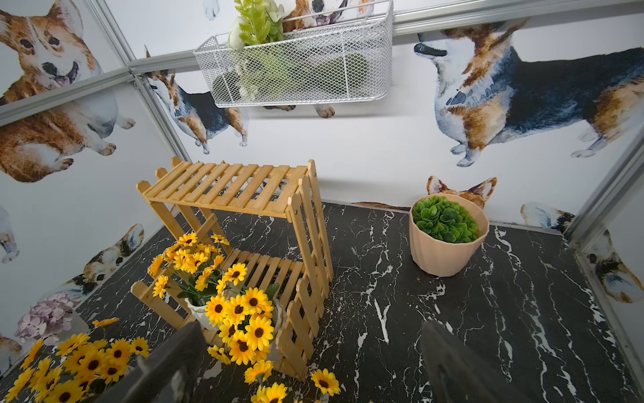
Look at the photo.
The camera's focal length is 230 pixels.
point [487, 276] depth from viewpoint:
471 millimeters
point [500, 81] camera distance:
424 millimeters
depth order point [398, 310] vs point [390, 168] - farther:
Point [390, 168]
viewer distance to point [385, 195]:
672 millimeters
lens-to-point [432, 304] distance:
450 millimeters
point [78, 223] depth value:
633 millimeters
